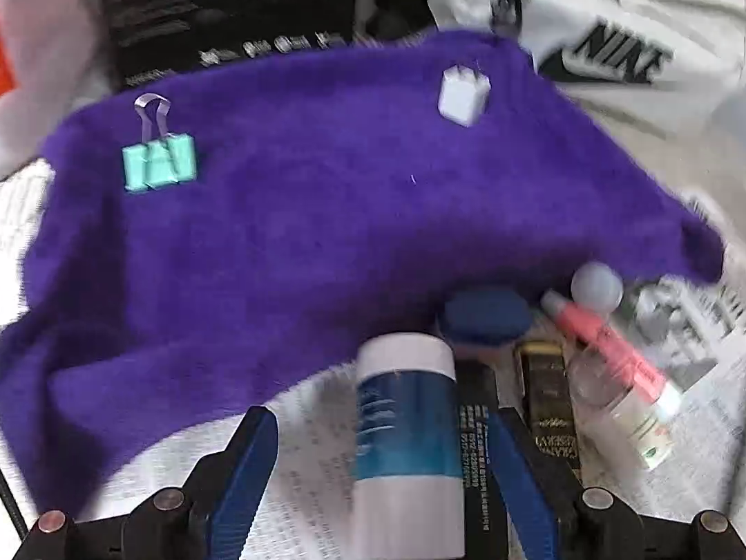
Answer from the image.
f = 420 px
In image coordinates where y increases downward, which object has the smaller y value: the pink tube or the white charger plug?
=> The white charger plug.
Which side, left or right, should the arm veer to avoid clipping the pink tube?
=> Left.
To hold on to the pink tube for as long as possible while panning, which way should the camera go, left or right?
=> Right.
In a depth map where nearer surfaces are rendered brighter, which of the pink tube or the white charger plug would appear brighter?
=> The pink tube.
